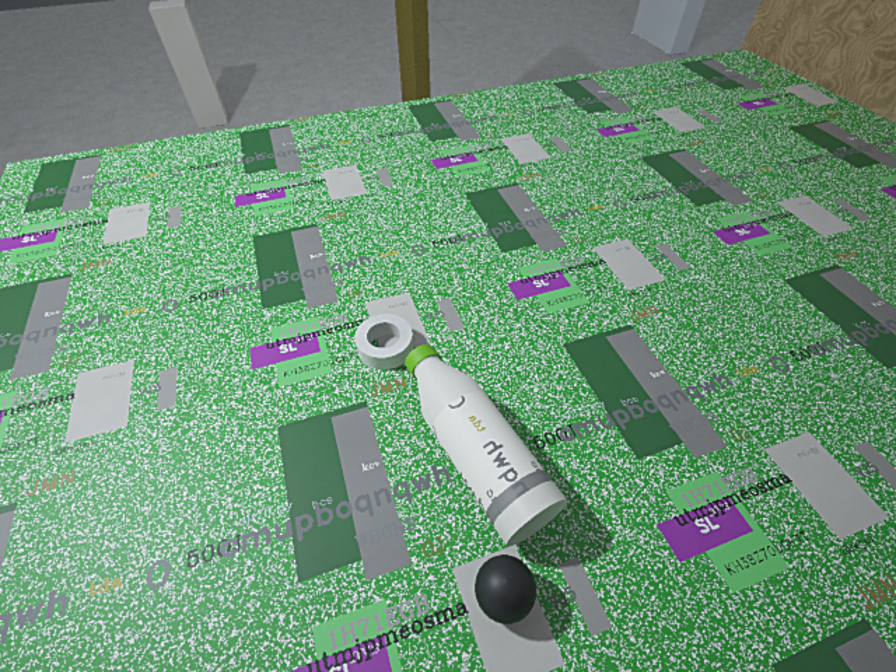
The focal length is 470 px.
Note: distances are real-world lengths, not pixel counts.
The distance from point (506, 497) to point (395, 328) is 0.203 m.
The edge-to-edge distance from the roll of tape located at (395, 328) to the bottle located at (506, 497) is 0.019 m.
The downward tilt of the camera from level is 50 degrees.
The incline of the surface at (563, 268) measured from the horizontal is 0 degrees.
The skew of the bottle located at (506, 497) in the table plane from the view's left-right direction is 59 degrees.
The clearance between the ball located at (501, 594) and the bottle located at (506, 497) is 0.006 m.
